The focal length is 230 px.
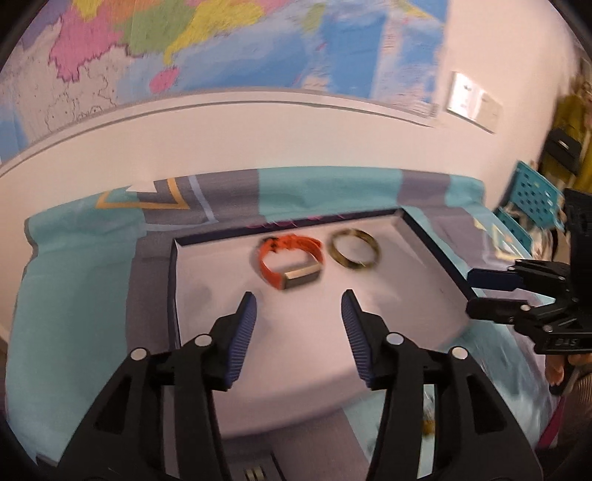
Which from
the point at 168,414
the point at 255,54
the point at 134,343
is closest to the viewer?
the point at 168,414

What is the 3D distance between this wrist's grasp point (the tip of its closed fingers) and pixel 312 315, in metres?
0.078

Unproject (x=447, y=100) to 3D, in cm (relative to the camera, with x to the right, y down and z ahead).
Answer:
(28.0, -25.9, 29.8)

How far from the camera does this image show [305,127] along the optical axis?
0.282 metres

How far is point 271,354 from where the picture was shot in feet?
0.550

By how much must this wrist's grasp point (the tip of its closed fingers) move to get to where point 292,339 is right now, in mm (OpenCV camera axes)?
(-5, 51, 49)

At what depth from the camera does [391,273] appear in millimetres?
248

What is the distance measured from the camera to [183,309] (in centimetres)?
17.9

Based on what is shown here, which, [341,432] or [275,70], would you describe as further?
[275,70]

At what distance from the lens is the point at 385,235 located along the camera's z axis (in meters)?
0.295

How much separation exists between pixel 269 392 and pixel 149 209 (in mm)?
267

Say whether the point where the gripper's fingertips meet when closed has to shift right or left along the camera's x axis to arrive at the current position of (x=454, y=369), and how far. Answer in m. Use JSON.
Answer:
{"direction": "right", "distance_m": 0.053}

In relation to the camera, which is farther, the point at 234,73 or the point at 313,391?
the point at 234,73

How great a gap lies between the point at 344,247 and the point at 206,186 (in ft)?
0.625

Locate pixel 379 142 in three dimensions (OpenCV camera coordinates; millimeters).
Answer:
(133, -158, 332)

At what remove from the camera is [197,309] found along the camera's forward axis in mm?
185

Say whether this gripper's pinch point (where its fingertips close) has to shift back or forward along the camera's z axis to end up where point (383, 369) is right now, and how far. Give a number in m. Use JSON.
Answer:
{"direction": "back", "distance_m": 0.066}

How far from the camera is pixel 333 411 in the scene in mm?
138

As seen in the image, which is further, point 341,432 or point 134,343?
point 134,343

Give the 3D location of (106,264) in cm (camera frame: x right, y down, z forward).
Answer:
(-23.3, 3.1, 20.3)

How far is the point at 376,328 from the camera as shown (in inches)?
3.30

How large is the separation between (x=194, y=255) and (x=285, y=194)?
0.508ft

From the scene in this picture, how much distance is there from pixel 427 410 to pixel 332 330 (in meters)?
0.123

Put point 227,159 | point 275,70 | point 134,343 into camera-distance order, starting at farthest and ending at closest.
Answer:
1. point 227,159
2. point 275,70
3. point 134,343

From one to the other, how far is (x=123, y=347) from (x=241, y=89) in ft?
0.986

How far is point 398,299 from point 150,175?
1.122 feet

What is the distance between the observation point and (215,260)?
22.7 centimetres
